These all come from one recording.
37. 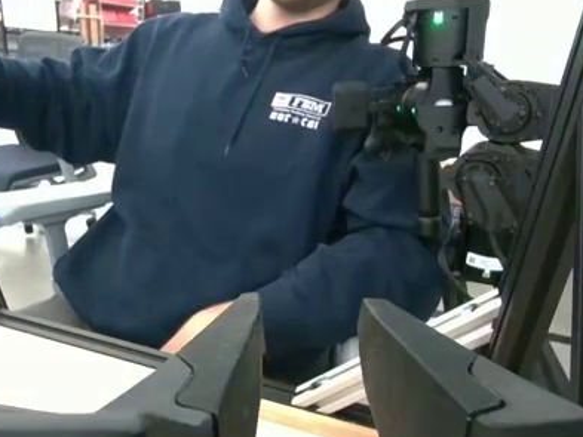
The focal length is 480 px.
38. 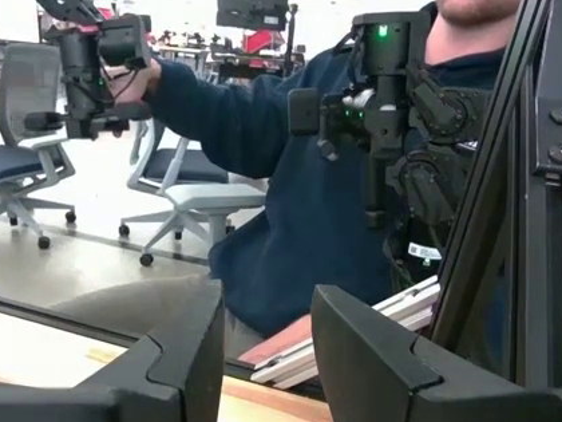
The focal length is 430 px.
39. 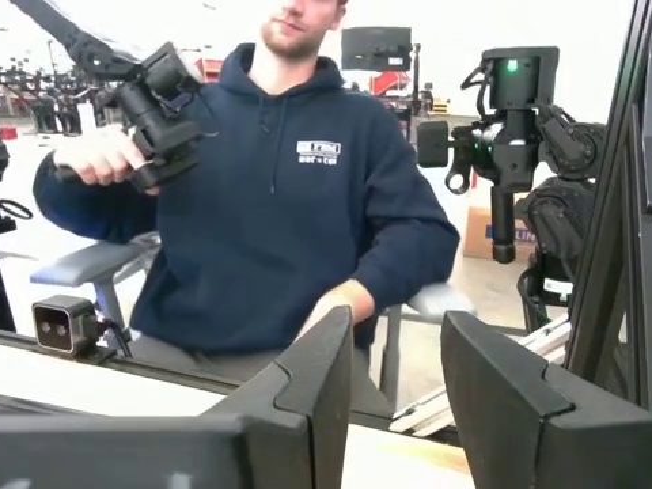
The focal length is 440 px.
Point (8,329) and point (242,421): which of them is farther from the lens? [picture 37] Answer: Looks like point (8,329).
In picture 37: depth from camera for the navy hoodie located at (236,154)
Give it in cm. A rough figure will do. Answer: Roughly 53 cm.
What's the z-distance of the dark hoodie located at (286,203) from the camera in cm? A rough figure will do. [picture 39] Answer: It's about 57 cm away.
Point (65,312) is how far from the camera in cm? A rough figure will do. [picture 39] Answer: About 42 cm.
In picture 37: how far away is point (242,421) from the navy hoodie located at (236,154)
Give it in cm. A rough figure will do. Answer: Estimated: 46 cm.
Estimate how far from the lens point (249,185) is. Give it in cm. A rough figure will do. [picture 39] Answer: Estimated at 57 cm.
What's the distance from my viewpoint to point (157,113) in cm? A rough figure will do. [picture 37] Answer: It's 56 cm away.
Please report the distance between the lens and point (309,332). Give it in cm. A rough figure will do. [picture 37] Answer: Around 45 cm.
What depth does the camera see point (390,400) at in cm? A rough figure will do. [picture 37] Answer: I'd say 8 cm.
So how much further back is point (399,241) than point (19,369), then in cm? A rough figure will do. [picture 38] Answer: Approximately 22 cm.
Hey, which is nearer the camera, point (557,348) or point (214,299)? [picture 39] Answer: That would be point (557,348).
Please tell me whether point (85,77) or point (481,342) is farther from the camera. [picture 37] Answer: Farther: point (85,77)
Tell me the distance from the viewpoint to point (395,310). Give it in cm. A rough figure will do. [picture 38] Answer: It's 32 cm away.
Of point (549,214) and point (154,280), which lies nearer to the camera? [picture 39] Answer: It's point (549,214).
